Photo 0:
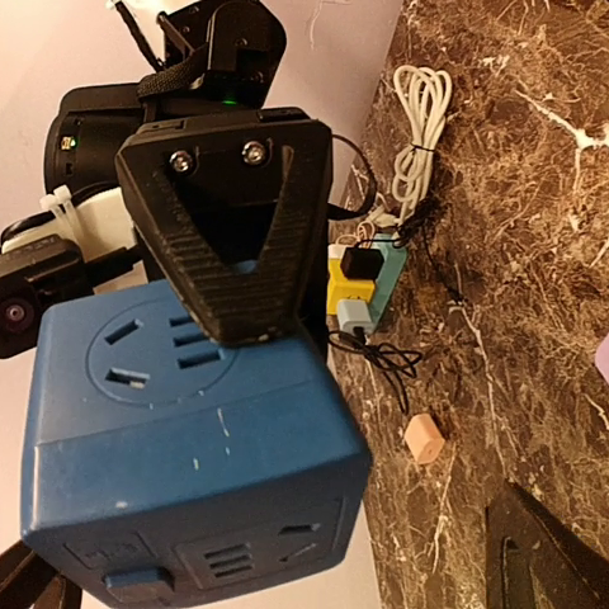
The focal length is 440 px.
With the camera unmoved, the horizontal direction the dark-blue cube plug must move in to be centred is right.
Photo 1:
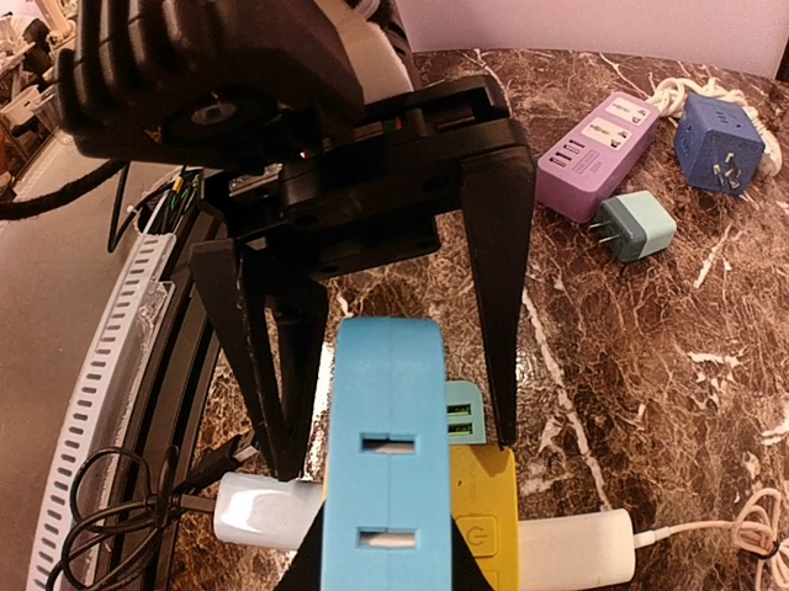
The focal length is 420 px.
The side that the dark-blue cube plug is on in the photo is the right.
